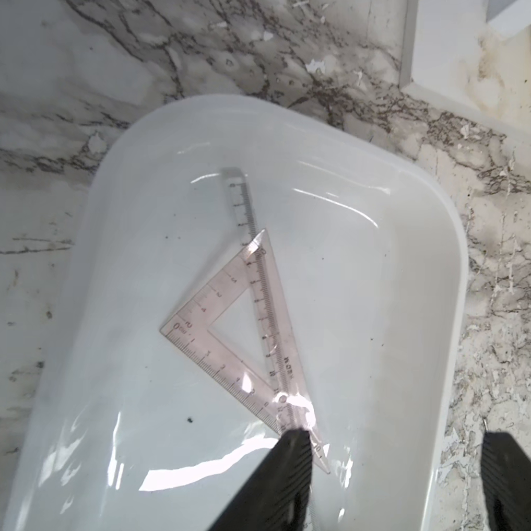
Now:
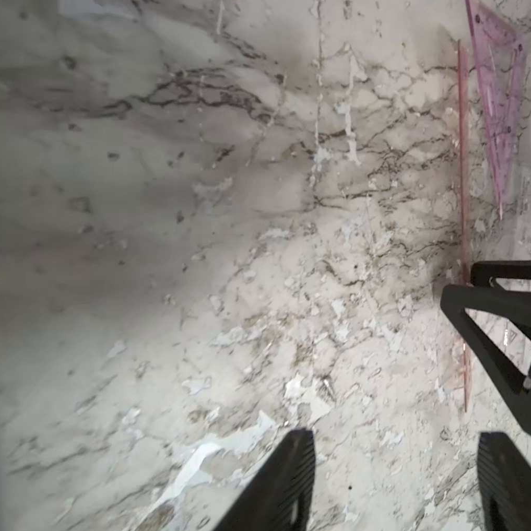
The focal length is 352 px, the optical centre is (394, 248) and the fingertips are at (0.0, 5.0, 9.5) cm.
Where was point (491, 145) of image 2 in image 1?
out of view
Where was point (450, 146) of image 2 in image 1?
out of view
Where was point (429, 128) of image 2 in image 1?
out of view
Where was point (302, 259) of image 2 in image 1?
[482, 343]
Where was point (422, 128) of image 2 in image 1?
out of view
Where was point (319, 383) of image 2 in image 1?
[481, 421]
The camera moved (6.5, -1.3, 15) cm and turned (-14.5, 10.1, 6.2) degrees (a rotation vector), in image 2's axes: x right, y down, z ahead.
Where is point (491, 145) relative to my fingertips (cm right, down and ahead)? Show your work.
Same point in image 1: out of view, so can't triangulate
Estimated depth ≈ 23.1 cm
Right of the camera ≈ 6.3 cm
Down from the camera ≈ -6.3 cm
Offset = (right, down, depth) - fingertips = (6.3, -6.3, 23.1) - (0.0, 5.0, 9.5) = (6.3, -11.3, 13.6) cm
Between the fingers? no
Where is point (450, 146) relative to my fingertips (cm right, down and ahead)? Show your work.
Same point in image 1: out of view, so can't triangulate
Estimated depth ≈ 20.9 cm
Right of the camera ≈ 3.3 cm
Down from the camera ≈ -5.7 cm
Offset = (right, down, depth) - fingertips = (3.3, -5.7, 20.9) - (0.0, 5.0, 9.5) = (3.3, -10.7, 11.4) cm
Between the fingers? no
